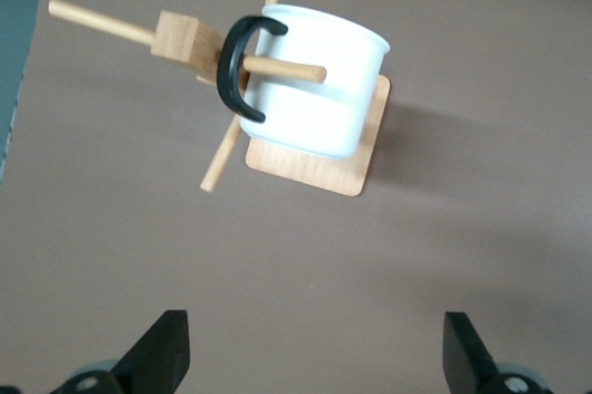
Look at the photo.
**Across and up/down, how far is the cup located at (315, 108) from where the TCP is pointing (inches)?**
left 0.3 / up 3.6

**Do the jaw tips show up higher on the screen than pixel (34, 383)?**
yes

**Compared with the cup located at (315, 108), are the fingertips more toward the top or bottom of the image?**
bottom

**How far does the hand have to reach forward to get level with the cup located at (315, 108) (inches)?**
4.9

